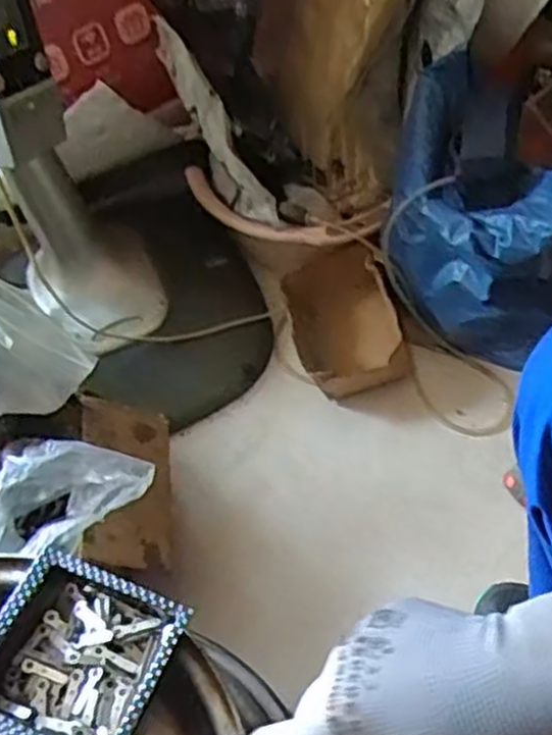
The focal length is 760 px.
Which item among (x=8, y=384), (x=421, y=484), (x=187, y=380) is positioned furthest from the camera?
(x=187, y=380)

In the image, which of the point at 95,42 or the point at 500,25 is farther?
the point at 95,42

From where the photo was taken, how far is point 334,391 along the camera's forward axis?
93.8cm

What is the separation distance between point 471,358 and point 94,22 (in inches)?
23.66

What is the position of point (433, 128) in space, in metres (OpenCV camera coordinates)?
(0.175, -0.248, 0.873)

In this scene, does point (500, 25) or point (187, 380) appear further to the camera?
point (187, 380)

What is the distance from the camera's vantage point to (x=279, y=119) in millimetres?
1035

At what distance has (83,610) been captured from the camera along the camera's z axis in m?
0.493

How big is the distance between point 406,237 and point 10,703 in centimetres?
65.2

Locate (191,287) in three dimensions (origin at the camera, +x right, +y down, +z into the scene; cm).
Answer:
(-10.4, -9.3, 107.1)

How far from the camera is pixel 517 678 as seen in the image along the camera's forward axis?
25.6cm

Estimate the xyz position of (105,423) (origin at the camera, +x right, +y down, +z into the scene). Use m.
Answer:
(-0.175, 0.066, 0.843)

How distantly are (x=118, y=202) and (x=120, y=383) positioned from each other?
224mm

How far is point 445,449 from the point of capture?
0.879m

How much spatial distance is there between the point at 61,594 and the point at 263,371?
0.545m

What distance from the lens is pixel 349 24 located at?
940 millimetres

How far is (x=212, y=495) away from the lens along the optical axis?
919mm

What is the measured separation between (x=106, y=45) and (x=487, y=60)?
0.464 meters

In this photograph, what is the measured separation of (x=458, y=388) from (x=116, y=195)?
47.9 centimetres

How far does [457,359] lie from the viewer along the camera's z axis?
97.7 centimetres

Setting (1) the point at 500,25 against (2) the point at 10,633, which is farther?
(1) the point at 500,25

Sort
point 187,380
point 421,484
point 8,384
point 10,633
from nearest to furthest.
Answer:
point 10,633 < point 8,384 < point 421,484 < point 187,380

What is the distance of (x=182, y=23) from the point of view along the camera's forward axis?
3.418ft
